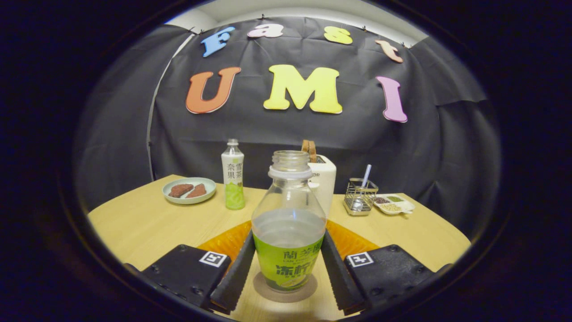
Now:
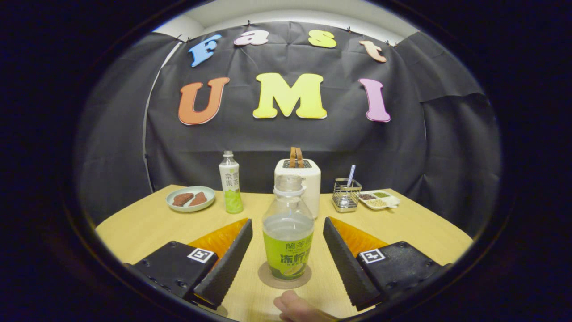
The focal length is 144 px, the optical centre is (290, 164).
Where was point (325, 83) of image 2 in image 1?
[341, 78]
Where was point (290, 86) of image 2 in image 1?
[304, 78]
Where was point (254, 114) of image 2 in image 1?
[265, 105]
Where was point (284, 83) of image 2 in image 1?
[298, 75]
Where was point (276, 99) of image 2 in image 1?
[289, 91]
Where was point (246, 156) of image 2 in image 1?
[254, 149]
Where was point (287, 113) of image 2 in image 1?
[300, 106]
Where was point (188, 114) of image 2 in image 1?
[196, 103]
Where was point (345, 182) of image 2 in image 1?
[359, 183]
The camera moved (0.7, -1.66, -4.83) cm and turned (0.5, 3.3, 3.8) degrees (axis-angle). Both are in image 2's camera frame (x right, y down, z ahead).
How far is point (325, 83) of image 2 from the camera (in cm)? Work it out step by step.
In image 1: (341, 78)
Lens distortion: too large to triangulate
Depth by eye ≈ 61.1 cm
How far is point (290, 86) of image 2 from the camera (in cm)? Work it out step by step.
In image 1: (304, 78)
Lens distortion: too large to triangulate
Depth by eye ≈ 61.0 cm
